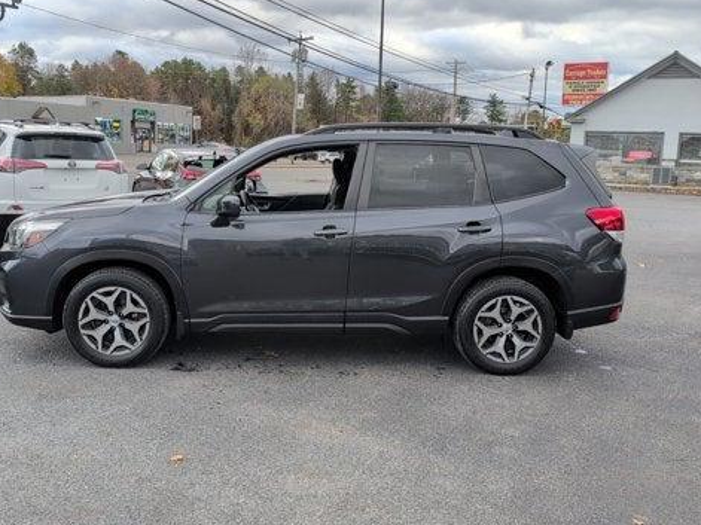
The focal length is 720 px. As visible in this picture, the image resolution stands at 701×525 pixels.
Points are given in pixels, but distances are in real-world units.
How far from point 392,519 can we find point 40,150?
7885 mm

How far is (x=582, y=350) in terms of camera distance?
19.9ft

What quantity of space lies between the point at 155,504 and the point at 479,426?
1.98 m

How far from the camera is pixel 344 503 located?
339 centimetres

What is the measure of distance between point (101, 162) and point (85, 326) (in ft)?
17.2

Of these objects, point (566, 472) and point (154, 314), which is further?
point (154, 314)

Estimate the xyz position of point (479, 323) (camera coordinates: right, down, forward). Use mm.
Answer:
(926, 436, 5275)

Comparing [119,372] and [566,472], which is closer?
[566,472]

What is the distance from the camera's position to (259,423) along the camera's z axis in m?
4.25

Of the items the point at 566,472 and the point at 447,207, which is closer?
the point at 566,472

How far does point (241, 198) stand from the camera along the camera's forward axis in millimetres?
5621

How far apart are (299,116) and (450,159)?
244 ft

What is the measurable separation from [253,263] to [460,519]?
2.33 meters

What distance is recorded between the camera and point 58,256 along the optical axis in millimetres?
4913

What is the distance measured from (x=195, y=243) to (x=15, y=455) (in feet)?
6.00

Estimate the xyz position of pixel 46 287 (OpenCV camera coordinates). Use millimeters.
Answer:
(-2118, 177, 4945)

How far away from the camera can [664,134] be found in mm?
35536

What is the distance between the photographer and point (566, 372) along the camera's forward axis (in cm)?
547

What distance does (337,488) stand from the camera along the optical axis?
3.53 meters

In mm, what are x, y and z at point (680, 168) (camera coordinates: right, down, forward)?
(14418, -4118, 32426)

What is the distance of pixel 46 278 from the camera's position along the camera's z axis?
16.2ft
